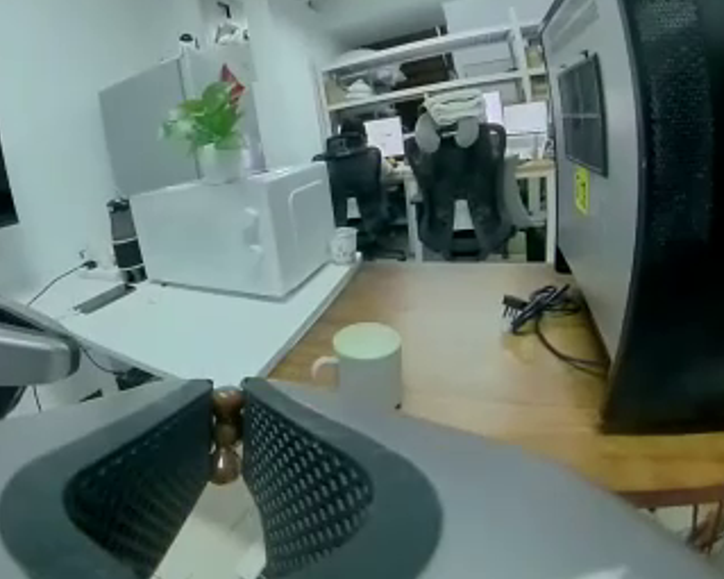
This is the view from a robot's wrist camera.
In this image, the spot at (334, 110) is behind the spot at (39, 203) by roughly 253 centimetres.
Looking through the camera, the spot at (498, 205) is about 186 centimetres away.
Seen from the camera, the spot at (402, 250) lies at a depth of 317 centimetres.
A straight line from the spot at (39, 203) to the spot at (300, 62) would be 286 centimetres long.
